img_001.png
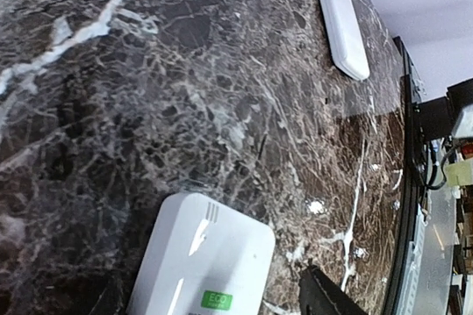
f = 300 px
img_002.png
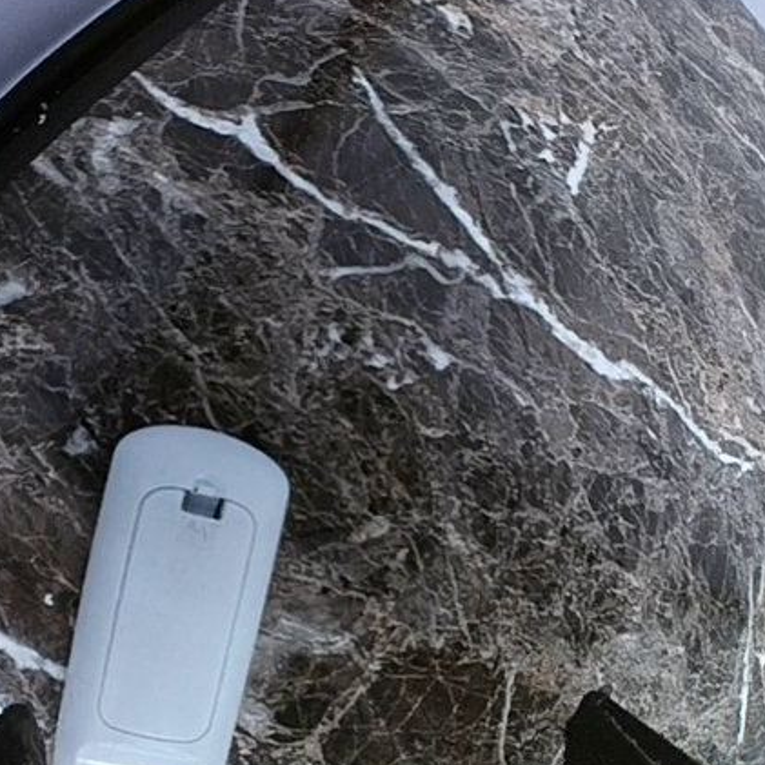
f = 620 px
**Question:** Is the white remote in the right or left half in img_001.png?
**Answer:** Right.

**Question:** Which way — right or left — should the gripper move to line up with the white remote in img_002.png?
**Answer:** Left.

